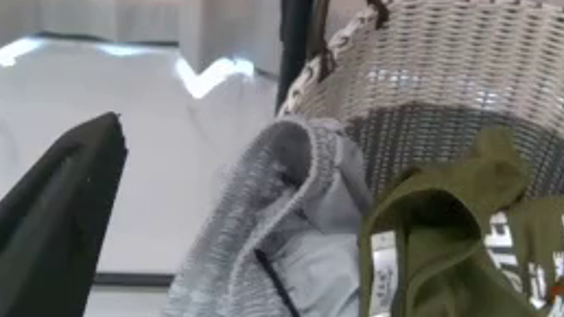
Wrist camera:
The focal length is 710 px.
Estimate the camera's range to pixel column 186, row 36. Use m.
The camera is 1.393m from pixel column 186, row 36.

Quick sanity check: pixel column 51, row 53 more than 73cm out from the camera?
Yes.

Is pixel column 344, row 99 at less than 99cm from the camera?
Yes.

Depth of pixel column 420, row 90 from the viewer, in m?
Maybe 0.836m.

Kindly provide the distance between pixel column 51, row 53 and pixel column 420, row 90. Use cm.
About 86.6cm.

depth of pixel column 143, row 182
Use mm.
Somewhere near 1162mm.

